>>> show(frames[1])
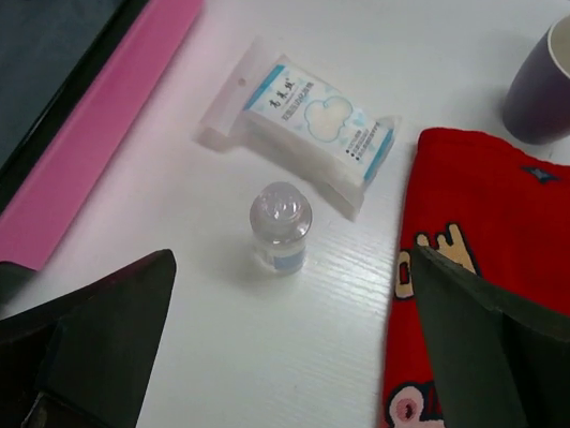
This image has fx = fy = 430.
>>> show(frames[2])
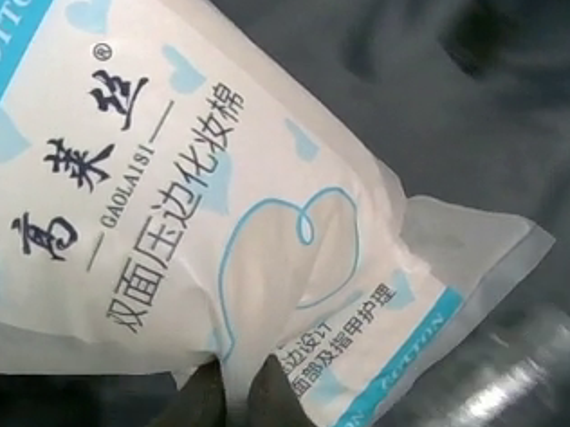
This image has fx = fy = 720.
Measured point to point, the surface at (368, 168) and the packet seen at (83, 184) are 0.061 m apart.
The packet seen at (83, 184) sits 0.120 m from the camera.
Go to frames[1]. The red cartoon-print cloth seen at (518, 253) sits 0.331 m from the camera.
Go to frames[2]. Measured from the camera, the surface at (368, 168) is 0.153 m away.
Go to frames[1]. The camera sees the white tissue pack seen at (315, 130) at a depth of 0.366 m.
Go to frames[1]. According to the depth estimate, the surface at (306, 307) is 0.349 m from the camera.
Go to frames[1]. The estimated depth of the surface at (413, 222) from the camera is 0.356 m.
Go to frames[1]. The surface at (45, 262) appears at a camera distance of 0.363 m.
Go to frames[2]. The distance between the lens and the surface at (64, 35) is 0.117 m.
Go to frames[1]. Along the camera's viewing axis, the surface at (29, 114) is 0.398 m out.
